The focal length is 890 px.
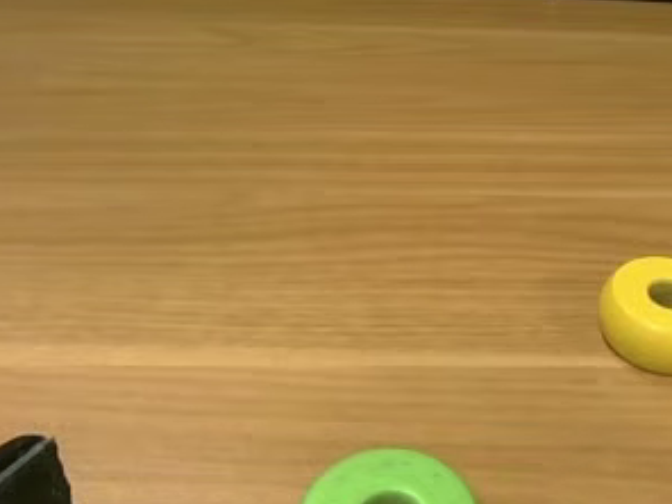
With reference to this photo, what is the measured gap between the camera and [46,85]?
1.577ft

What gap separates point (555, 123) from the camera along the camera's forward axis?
0.45m

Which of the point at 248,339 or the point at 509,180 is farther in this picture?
the point at 509,180

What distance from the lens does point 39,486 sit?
0.08 metres

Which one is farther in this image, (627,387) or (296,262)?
(296,262)

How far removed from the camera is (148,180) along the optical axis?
0.41 metres

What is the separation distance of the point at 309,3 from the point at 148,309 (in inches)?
11.76

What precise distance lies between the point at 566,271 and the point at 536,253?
1.6 cm

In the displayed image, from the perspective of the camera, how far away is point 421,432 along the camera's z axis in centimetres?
29.3

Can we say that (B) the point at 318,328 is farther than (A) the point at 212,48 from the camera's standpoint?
No

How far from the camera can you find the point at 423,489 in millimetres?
251

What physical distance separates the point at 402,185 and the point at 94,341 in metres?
0.15

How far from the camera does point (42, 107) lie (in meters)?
0.46

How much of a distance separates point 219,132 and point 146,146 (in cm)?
3.4

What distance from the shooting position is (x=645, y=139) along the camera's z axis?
43.7 centimetres

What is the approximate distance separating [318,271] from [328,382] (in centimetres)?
6.0

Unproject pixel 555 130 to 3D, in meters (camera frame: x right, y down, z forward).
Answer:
(0.113, -0.062, 0.445)

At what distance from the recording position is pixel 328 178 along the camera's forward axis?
411 mm

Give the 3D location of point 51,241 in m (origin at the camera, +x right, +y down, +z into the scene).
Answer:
(-0.112, -0.005, 0.376)

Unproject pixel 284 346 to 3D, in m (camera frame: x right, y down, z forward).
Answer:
(-0.017, 0.033, 0.326)

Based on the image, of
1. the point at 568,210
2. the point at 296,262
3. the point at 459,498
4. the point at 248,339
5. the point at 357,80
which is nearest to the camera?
the point at 459,498

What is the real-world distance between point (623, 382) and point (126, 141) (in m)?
0.26

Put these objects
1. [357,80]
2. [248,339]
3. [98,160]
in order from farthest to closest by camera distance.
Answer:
[357,80] > [98,160] > [248,339]
